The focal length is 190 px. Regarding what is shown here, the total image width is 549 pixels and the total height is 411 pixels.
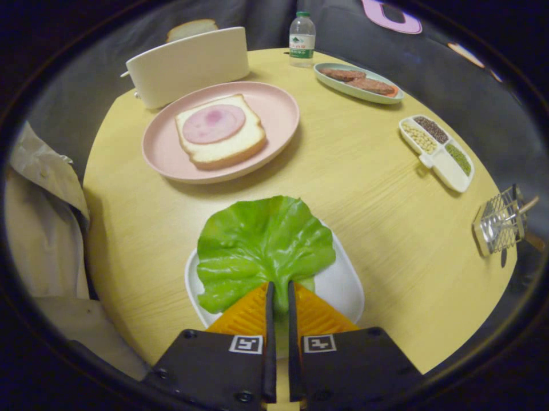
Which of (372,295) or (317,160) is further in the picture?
(317,160)

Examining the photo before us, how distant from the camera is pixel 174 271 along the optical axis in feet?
0.496

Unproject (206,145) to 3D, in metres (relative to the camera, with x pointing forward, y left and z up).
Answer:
(0.187, 0.075, 0.075)

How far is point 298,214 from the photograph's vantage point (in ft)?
0.502

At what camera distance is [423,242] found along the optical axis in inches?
6.37

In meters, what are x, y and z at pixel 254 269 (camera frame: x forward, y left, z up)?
(0.139, 0.016, -0.058)

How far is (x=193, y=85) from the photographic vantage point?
24.1 centimetres

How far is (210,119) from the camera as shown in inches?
7.91

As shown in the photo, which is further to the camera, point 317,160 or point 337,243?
point 317,160

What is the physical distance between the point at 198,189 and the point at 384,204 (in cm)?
20.3

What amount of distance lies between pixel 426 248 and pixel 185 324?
0.907ft

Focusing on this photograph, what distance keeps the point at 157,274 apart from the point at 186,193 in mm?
103

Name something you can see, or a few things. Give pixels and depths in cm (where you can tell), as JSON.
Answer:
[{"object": "cream toaster", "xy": [187, 65]}, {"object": "green lettuce leaf", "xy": [262, 245], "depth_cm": 14.8}, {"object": "small wire basket", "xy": [502, 225]}, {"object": "pink plate", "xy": [279, 108], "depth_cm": 22.2}, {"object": "water bottle", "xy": [302, 40]}, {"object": "white tray", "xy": [342, 279], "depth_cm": 14.3}]

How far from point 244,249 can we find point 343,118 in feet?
0.832

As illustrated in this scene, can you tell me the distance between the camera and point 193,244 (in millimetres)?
163

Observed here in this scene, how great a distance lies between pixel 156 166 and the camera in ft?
0.577

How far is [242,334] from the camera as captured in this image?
0.237 feet

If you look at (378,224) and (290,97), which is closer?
(378,224)
